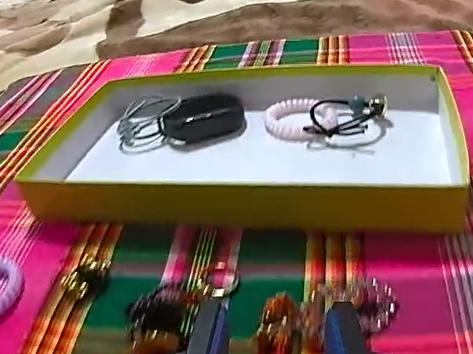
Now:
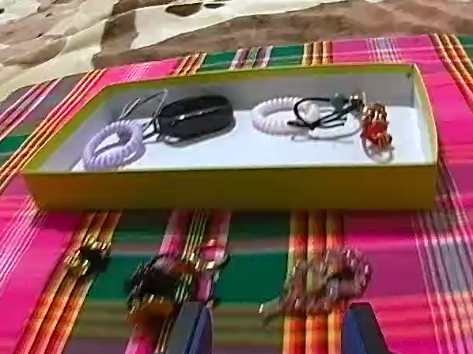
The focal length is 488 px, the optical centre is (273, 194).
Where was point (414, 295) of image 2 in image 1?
[440, 333]
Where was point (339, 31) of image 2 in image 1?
[354, 23]
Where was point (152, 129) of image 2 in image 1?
[157, 130]
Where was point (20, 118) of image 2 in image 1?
[19, 113]
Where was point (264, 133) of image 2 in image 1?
[277, 139]
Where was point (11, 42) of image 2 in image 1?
[14, 28]
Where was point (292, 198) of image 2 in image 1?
[308, 217]
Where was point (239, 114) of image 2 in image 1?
[250, 115]
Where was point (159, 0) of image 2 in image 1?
out of view
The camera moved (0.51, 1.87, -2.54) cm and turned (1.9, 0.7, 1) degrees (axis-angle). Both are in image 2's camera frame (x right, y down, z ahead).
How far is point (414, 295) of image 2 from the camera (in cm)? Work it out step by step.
Same point in image 1: (440, 333)
Lens distortion: too large to triangulate
Depth by eye ≈ 22.8 cm
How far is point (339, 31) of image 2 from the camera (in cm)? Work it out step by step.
Same point in image 1: (354, 23)
Lens distortion: too large to triangulate
Depth by eye ≈ 75.1 cm
